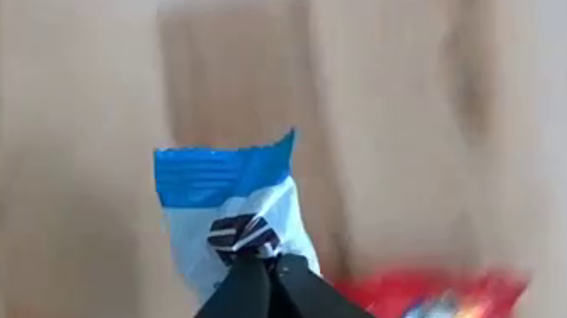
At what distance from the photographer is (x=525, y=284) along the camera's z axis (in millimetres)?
159

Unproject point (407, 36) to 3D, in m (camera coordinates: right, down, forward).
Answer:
(0.032, -0.032, 0.152)

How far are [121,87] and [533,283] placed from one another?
0.124 meters

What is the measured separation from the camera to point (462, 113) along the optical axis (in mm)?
155

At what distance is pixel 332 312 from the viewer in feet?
0.260

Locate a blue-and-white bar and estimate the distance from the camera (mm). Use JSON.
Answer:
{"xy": [229, 203], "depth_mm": 107}

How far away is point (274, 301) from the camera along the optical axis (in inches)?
3.40

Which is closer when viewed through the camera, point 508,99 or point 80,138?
point 80,138

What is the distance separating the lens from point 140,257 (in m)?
0.140

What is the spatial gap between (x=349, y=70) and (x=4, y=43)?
0.089 metres

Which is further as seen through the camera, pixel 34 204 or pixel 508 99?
pixel 508 99

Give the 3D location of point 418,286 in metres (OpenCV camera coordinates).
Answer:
(0.035, 0.034, 0.150)

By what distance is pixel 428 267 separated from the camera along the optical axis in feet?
0.505

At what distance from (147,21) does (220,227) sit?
63 millimetres

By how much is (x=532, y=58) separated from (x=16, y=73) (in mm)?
136

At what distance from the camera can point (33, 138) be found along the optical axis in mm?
135

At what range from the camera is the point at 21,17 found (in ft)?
0.438
